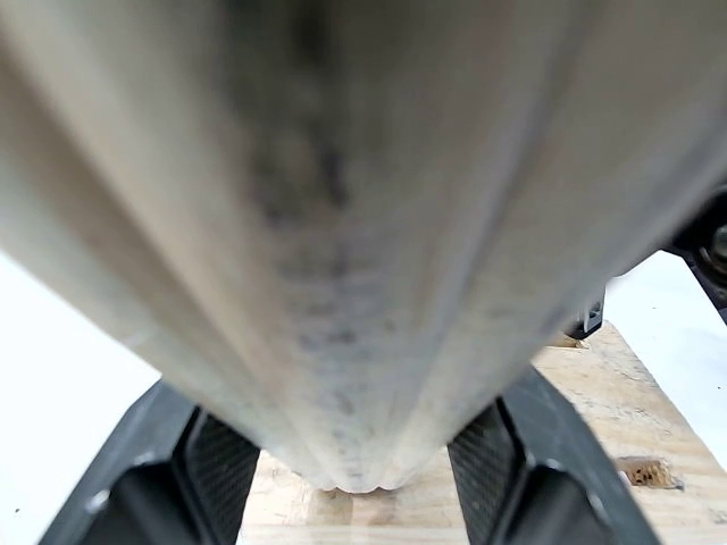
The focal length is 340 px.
Taking depth into account, what's the distance between the spot at pixel (x=299, y=438) and the spot at pixel (x=603, y=412)? A rough figure will do. Tell me briefly.
About 6 in.

Report the depth value at the spot at pixel (x=404, y=526). A rough figure will do. Tell me briefly.
Estimated at 4 in.

Which is the more distant of the spot at pixel (x=299, y=438) and the spot at pixel (x=603, y=412)? Tell me briefly.
The spot at pixel (x=603, y=412), by depth.

From the camera's viewpoint, is the spot at pixel (x=618, y=250) closer in than the spot at pixel (x=347, y=499)? Return a boolean.
true

Need depth of the spot at pixel (x=323, y=510) from the camera. A rough figure will do. Answer in a sentence.
The spot at pixel (x=323, y=510) sits about 4 in away.

So how far is the spot at pixel (x=347, y=499) from the spot at pixel (x=618, y=250)? A rough figure will do. Tell me briefly.
Best guess: 4 in.

Is the gap between the camera and the spot at pixel (x=183, y=278) smaller than 0.8 in? Return a boolean.
false

